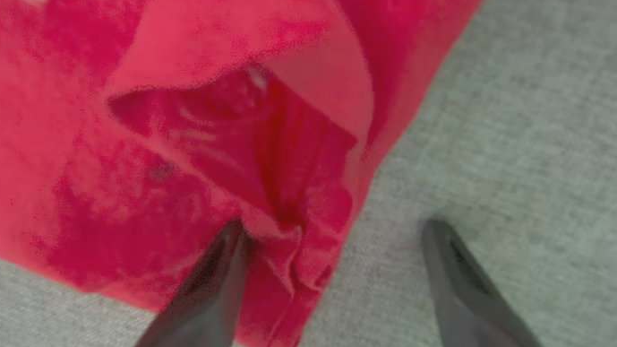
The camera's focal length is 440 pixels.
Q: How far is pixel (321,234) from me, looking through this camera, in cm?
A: Approximately 9.0 cm.
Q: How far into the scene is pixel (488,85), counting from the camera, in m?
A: Depth: 0.080 m.
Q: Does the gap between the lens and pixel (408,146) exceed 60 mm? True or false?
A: true
